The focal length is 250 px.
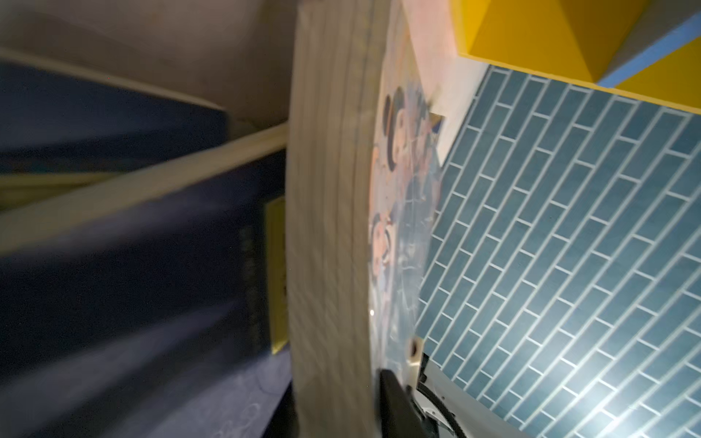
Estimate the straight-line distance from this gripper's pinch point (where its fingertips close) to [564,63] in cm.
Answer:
32.4

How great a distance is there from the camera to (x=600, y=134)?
526 millimetres

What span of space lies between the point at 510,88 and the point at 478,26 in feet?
1.431

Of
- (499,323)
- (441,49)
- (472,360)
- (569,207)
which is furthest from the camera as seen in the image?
(472,360)

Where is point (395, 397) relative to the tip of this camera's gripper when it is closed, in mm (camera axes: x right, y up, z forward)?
(18, 5, -17)

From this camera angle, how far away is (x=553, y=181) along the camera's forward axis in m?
0.574

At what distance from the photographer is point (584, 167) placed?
1.791ft

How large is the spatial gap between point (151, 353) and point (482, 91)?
76.8cm

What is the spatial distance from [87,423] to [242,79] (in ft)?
0.316

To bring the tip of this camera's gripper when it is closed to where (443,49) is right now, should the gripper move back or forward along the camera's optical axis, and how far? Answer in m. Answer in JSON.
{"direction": "forward", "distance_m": 0.140}

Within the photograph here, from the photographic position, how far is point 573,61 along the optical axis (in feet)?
0.746

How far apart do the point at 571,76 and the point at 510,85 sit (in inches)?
17.37

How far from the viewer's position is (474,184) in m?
0.649

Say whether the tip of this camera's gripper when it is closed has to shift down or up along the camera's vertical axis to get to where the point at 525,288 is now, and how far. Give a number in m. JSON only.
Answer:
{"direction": "down", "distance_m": 0.067}

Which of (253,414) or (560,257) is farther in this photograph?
(560,257)

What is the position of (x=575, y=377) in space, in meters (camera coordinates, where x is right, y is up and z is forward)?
(0.589, -0.321, 0.615)

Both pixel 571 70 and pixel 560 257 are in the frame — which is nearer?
pixel 571 70

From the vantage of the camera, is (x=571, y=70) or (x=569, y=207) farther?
(x=569, y=207)

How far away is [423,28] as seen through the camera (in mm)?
173

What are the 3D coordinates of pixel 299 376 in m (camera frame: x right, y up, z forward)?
(-0.011, -0.035, 0.067)

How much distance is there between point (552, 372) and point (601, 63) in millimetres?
701

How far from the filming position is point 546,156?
0.572 metres

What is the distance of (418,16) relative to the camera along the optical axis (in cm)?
16.0

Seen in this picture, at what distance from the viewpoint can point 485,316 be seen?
687 mm

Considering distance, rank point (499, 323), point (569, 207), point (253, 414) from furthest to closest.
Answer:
1. point (499, 323)
2. point (569, 207)
3. point (253, 414)

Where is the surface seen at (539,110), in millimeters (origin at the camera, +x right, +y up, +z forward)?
(455, 277, 565)

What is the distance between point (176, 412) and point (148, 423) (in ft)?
0.033
